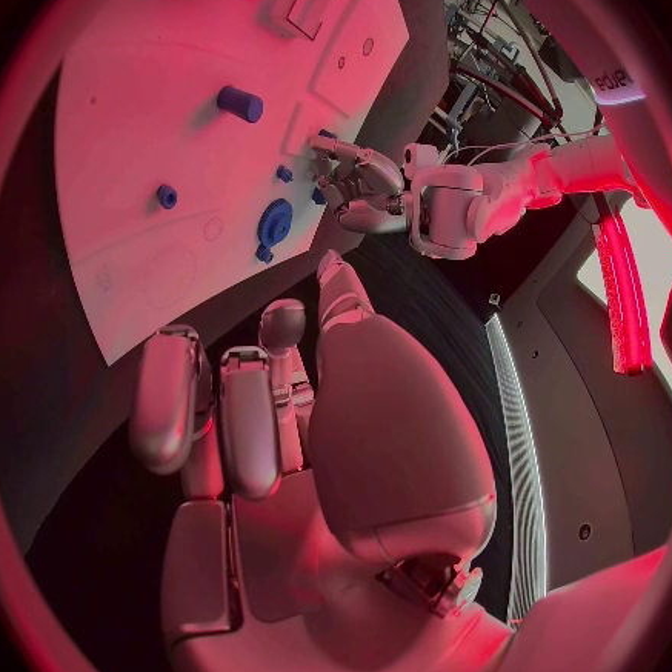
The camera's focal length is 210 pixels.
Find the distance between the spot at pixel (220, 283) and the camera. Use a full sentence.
The camera is separated from the spot at pixel (220, 283) by 252 mm.
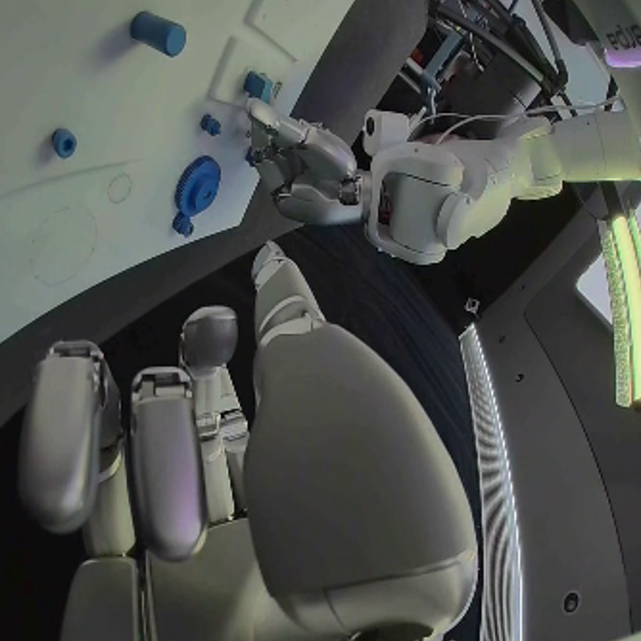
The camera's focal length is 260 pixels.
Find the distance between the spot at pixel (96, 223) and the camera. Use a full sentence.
The camera is separated from the spot at pixel (96, 223) by 162 mm.
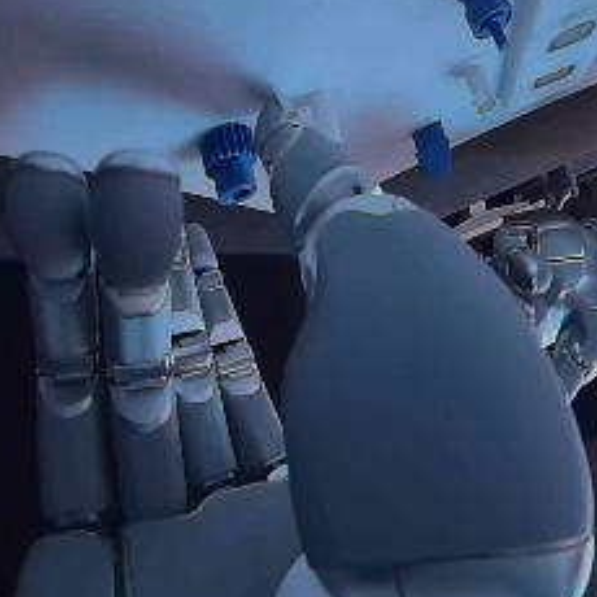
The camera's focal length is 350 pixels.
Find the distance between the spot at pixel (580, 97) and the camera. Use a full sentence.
The camera is separated from the spot at pixel (580, 97) by 204 mm.
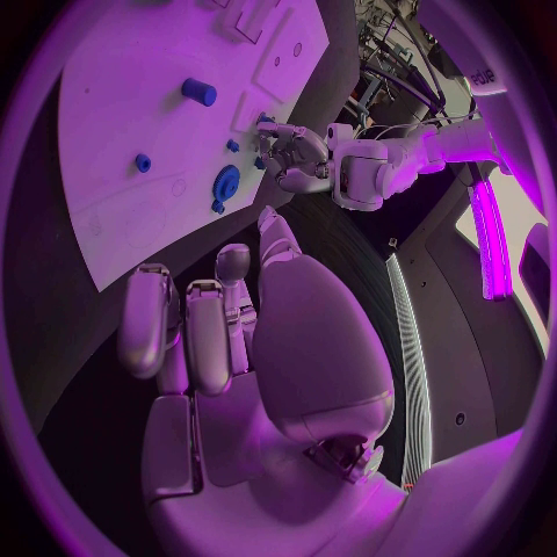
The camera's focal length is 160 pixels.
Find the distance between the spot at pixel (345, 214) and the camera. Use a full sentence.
The camera is separated from the spot at pixel (345, 214) by 2489 mm.
